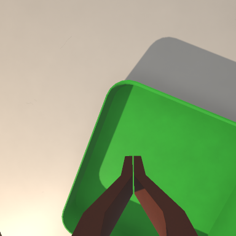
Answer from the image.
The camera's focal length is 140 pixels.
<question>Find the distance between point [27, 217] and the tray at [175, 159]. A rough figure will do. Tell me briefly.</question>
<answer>Just about 0.33 m.</answer>
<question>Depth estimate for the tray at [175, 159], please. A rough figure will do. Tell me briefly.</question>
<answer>It's roughly 0.25 m from the lens.</answer>
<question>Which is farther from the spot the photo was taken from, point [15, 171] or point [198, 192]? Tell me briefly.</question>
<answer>The farther one is point [15, 171].</answer>
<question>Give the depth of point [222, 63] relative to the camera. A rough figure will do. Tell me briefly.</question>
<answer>The camera is 0.22 m from point [222, 63].</answer>
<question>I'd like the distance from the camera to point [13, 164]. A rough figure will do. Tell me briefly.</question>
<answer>0.32 m, roughly.</answer>
